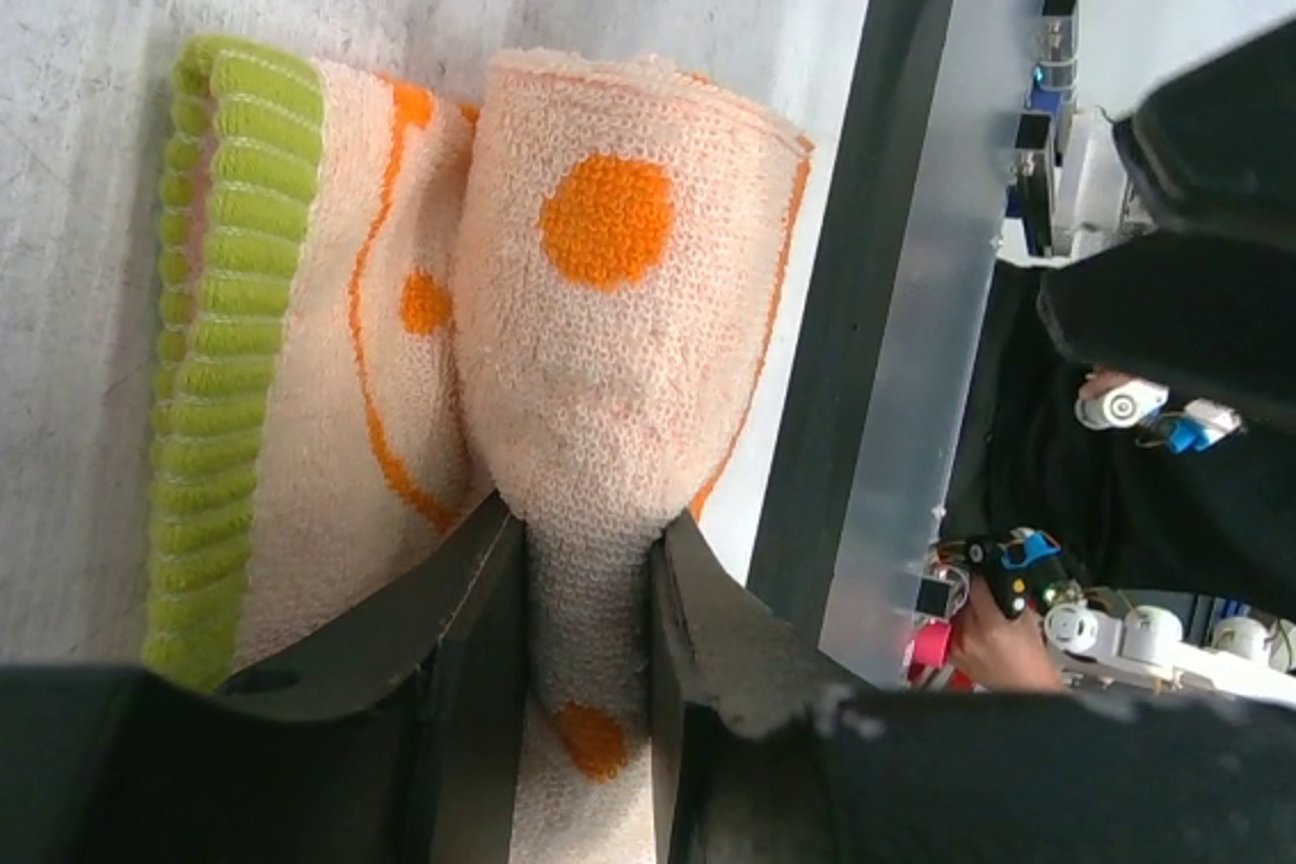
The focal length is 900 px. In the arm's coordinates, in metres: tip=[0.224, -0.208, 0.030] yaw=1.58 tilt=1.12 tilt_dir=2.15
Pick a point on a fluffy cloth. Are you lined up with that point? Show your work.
Fluffy cloth: pixel (364, 307)
Spot straight below the gripper: (479, 482)
Error right in the picture ≈ -0.030 m
Error up in the picture ≈ 0.039 m
Picture right, in the arm's axes = (cos(yaw), sin(yaw)) = (cos(1.58), sin(1.58)) = (-0.009, 1.000)
Picture up, in the arm's axes = (-sin(yaw), cos(yaw)) = (-1.000, -0.009)
Move = error right · picture right + error up · picture up = -0.030 · (-0.009, 1.000) + 0.039 · (-1.000, -0.009) = (-0.039, -0.030) m
New position = tip + move = (0.224, -0.208) + (-0.039, -0.030) = (0.185, -0.238) m
Distance to move = √((-0.039)² + (-0.030)²) = 0.049 m
Lined up (within 0.02 m)? 0.049 ≥ 0.02, so no
